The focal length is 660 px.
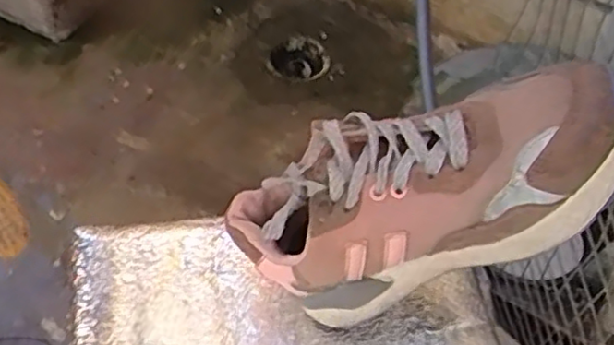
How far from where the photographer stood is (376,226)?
33.9 cm

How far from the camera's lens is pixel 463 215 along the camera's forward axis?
1.072 feet

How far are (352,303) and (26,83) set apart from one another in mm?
885

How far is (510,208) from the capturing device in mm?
317

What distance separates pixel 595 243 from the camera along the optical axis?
41.9 cm

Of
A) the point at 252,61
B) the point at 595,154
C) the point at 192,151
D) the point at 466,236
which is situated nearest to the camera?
the point at 595,154

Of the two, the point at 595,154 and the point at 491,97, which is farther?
the point at 491,97

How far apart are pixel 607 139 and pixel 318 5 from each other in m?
0.952

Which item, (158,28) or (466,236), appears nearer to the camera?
(466,236)

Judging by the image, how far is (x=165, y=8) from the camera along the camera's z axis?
1230 millimetres

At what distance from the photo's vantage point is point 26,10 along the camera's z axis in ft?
3.708

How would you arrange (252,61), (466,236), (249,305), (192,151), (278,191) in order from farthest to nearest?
(252,61), (192,151), (249,305), (278,191), (466,236)

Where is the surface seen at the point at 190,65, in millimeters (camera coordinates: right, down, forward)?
(-200, -185, 1138)

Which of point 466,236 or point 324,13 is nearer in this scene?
point 466,236

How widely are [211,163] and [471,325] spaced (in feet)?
2.094

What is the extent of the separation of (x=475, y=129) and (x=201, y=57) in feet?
2.881

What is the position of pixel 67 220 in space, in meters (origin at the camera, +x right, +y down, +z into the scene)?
(-0.346, 0.070, 0.966)

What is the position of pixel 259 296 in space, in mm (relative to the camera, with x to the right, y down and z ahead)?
(-33, 87, 464)

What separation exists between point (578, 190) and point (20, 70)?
1033 millimetres

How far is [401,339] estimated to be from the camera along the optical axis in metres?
0.443

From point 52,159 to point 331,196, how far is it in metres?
0.790

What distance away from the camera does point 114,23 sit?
3.865 feet

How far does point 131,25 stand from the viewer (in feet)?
3.938
